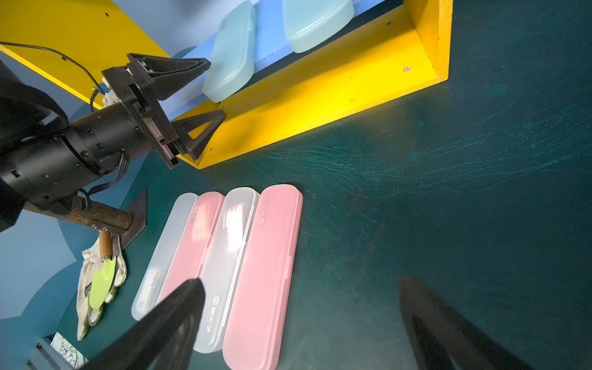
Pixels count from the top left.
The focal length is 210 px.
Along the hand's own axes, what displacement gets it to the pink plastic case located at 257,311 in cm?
That's 4.9 centimetres left, 17.2 centimetres down and 9.8 centimetres forward.

